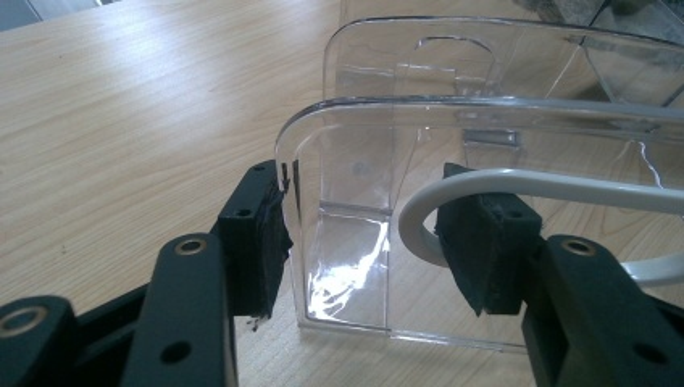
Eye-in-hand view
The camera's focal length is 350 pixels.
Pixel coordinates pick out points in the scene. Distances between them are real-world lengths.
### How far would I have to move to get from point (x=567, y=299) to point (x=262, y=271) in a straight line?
about 6.1 cm

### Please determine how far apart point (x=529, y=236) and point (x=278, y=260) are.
about 6.0 cm

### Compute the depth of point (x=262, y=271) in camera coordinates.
about 8.0 cm

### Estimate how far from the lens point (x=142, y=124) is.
about 26.9 cm

